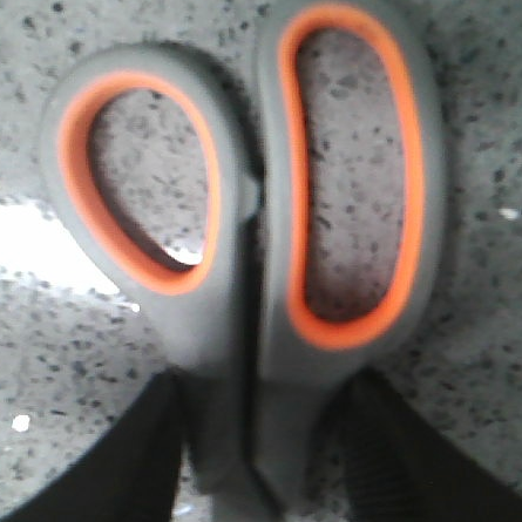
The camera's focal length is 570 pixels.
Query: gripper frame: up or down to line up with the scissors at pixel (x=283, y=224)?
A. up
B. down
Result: A
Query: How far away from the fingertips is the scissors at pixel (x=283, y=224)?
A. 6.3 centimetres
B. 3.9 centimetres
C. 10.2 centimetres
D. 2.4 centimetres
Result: B
